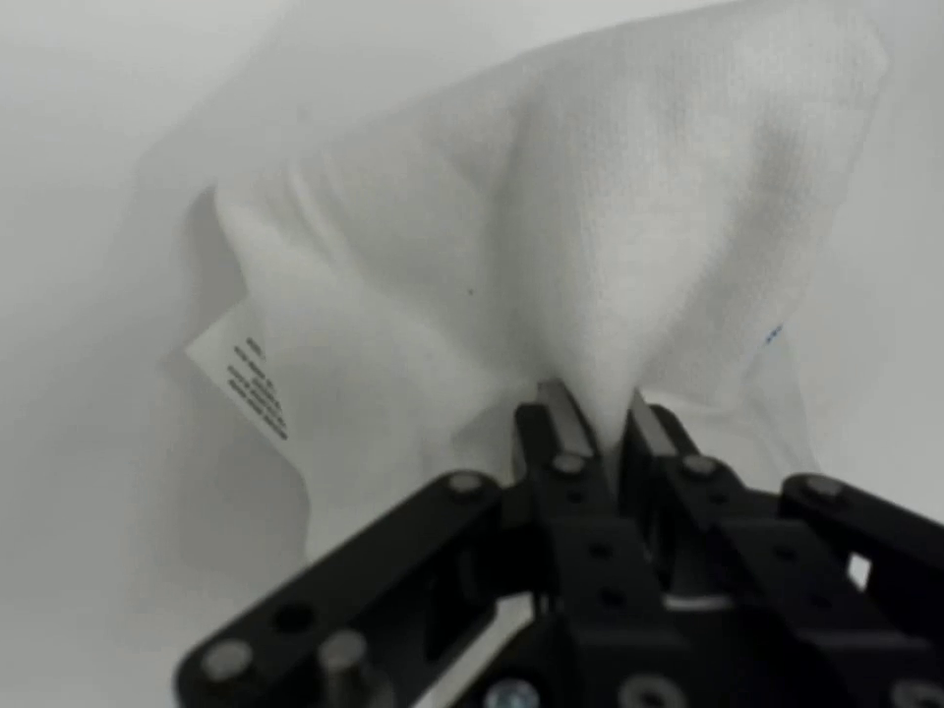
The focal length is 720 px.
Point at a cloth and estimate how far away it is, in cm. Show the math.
Location: (560, 227)
Edges: (513, 61), (630, 399)
Apparent span = √((630 − 513)² + (399 − 61)²) = 358 px
Physical span ≈ 7.7 cm
Depth = focal length × physical span / apparent span = 720 × 7.7 / 358 = 15.5 cm
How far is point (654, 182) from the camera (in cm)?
14.4
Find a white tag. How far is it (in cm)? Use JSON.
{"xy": [229, 357], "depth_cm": 22.9}
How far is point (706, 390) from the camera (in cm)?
16.3
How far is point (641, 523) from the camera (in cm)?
14.2
